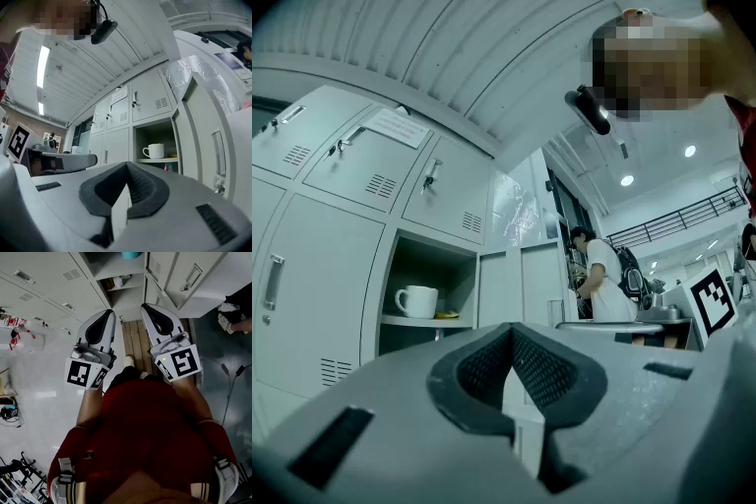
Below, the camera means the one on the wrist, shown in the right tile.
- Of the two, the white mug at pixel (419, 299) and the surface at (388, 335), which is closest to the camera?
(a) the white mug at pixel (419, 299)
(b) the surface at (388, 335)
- a
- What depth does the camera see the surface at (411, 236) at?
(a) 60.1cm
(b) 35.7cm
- b
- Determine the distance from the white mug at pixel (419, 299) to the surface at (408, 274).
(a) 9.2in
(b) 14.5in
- a
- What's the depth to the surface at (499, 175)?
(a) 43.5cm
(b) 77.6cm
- b
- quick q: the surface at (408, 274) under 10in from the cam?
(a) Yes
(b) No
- b
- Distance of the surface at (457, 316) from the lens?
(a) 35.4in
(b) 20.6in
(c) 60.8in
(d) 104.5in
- b
